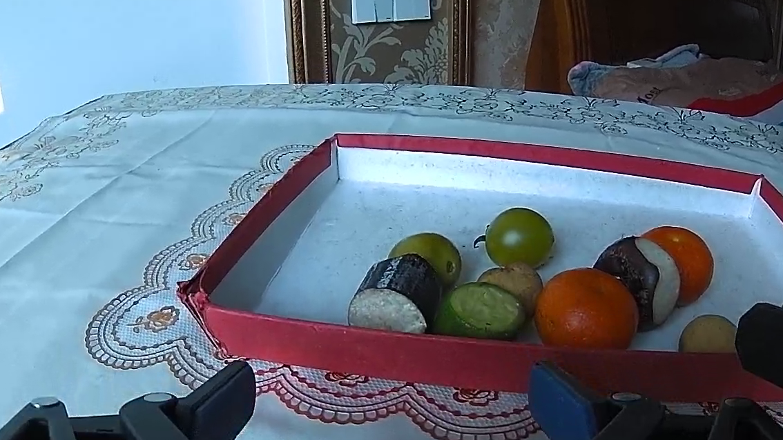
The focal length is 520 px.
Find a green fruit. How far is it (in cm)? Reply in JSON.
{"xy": [438, 250], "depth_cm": 23.3}
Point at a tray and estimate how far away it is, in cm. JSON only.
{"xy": [273, 291], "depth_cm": 25.4}
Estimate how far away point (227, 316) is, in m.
0.19
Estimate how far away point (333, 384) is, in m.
0.20
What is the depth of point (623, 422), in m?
0.09
